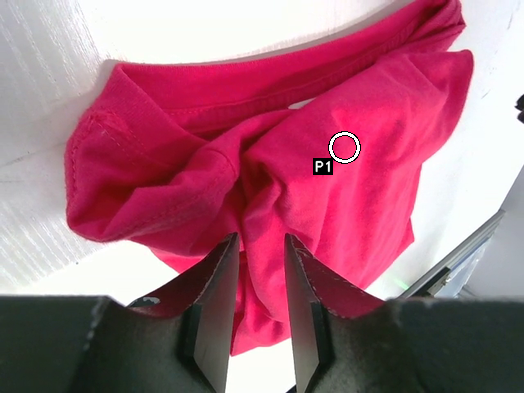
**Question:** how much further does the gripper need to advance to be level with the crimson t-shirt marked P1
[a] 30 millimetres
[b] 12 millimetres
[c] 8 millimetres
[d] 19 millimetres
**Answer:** a

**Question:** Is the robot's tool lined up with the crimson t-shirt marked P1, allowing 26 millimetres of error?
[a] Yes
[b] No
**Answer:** b

